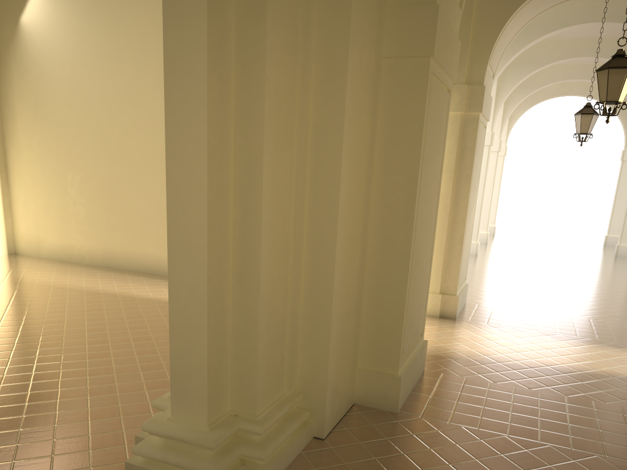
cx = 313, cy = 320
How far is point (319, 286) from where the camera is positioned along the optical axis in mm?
4830

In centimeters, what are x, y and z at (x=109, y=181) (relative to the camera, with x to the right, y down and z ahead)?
(-464, -317, 1222)

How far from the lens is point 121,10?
11093 mm

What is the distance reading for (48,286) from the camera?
10.7m

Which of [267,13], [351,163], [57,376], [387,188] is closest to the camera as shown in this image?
[267,13]

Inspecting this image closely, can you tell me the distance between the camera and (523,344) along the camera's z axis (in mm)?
8589

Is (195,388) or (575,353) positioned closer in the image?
(195,388)

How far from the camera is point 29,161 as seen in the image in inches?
512

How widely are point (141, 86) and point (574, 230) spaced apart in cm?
2629

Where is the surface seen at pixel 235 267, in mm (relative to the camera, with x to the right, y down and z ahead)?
(-616, -421, 4232)

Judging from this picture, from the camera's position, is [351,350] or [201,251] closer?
[201,251]

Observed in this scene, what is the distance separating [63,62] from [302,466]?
11472 mm

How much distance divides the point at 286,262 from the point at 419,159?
5.80ft

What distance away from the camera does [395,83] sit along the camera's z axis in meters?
5.13

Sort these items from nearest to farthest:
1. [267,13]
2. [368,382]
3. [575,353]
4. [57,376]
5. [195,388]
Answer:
[267,13] → [195,388] → [368,382] → [57,376] → [575,353]

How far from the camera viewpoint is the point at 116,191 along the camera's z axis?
12.2m

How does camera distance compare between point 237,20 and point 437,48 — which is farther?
point 437,48

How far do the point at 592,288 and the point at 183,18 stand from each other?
1277 cm

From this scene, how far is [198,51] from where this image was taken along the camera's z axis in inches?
140

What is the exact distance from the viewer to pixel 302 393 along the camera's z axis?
516 cm

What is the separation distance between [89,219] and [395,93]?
382 inches

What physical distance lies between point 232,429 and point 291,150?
7.57 ft

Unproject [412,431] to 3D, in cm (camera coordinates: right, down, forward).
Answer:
(101, 113, 545)
